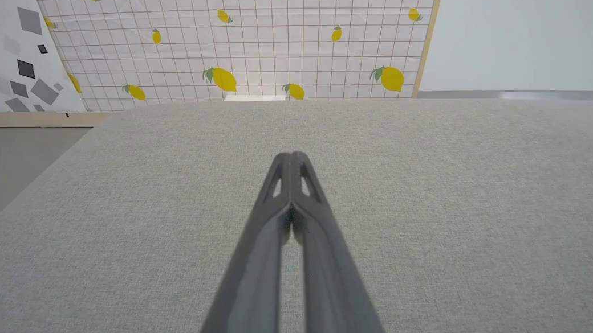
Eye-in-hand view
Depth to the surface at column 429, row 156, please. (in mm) 341
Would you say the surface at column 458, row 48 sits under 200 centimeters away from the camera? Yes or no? Yes.
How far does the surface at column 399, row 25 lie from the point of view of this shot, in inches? 33.7
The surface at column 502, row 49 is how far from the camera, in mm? 1055
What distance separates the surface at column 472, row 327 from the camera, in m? 0.207
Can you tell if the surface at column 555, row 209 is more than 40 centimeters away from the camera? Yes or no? No.
